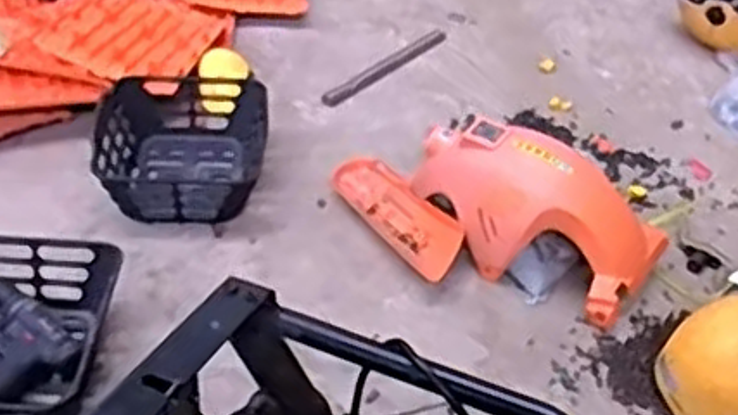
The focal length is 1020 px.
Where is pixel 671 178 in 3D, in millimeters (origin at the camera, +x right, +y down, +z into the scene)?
(635, -61, 2097)

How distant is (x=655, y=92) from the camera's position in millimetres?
2408

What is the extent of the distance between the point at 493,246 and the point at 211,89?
0.75 metres

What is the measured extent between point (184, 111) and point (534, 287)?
32.95 inches

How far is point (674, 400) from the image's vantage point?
4.881ft

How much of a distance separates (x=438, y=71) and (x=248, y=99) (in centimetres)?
55.7

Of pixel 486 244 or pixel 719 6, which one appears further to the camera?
pixel 719 6

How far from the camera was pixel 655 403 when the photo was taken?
1.55 m

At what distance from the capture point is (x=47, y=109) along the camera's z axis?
2.08m

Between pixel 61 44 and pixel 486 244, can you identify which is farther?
pixel 61 44

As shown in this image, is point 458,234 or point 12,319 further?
point 458,234

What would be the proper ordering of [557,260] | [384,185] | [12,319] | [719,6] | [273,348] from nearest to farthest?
[273,348], [12,319], [557,260], [384,185], [719,6]

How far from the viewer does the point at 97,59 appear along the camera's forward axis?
2094 mm

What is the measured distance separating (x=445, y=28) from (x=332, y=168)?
756 mm

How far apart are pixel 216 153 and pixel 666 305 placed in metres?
0.92

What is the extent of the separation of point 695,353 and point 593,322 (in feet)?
0.79

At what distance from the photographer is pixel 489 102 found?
232.5 centimetres

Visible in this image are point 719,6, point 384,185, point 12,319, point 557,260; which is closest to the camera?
point 12,319

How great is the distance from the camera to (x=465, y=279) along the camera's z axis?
1.76 meters

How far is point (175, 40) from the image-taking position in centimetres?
227.2

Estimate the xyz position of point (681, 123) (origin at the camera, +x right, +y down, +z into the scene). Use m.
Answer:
(0.718, -0.194, 2.299)

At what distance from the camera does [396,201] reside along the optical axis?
6.268 ft

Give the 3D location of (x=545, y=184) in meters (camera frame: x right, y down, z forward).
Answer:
(0.289, -0.039, 1.654)
